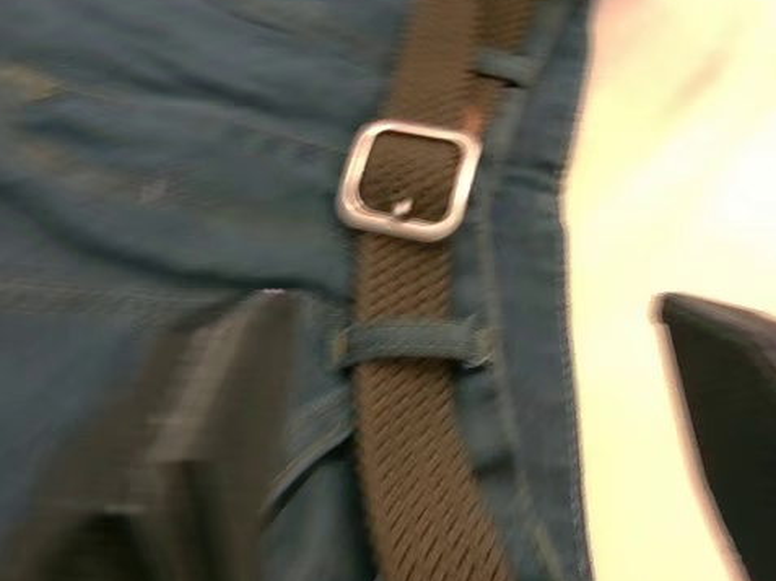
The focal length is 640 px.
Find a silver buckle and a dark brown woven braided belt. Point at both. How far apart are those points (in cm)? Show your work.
Silver buckle: at (365, 218), depth ≈ 20.2 cm
Dark brown woven braided belt: at (407, 275), depth ≈ 20.0 cm
Offset across the image ≈ 2.2 cm
Depth offset = 20.2 - 20.0 = 0.2 cm
Distance = √(offset across the image² + depth offset²) = √(2.2² + 0.2²) = 2.2 cm
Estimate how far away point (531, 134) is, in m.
0.269
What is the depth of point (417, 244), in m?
0.206
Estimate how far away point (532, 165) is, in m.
0.261
